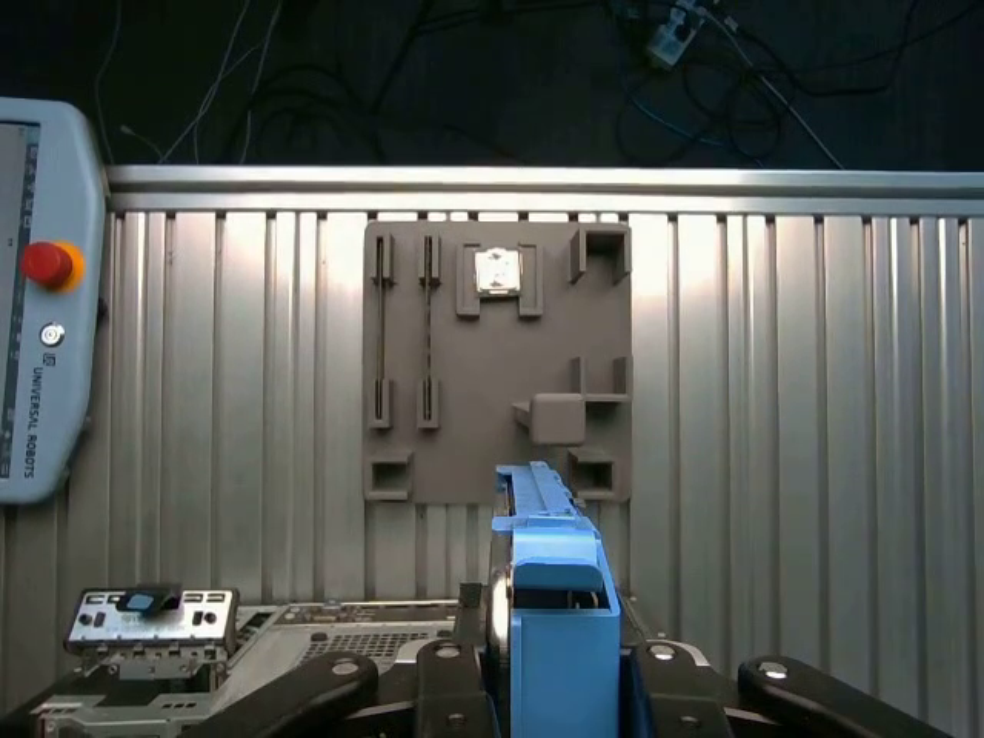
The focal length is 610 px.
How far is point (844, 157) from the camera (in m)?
1.341
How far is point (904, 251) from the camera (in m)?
0.489
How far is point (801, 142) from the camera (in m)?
1.341
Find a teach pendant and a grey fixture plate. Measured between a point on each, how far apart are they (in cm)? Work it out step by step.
Teach pendant: at (39, 308), depth ≈ 43.8 cm
Grey fixture plate: at (500, 362), depth ≈ 47.0 cm
Gap in the image plane ≈ 33.8 cm
Depth gap = 47.0 - 43.8 = 3.2 cm
Distance = √(gap in the image plane² + depth gap²) = √(33.8² + 3.2²) = 34.0 cm
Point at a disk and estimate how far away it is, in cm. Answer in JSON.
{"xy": [552, 617], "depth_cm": 11.2}
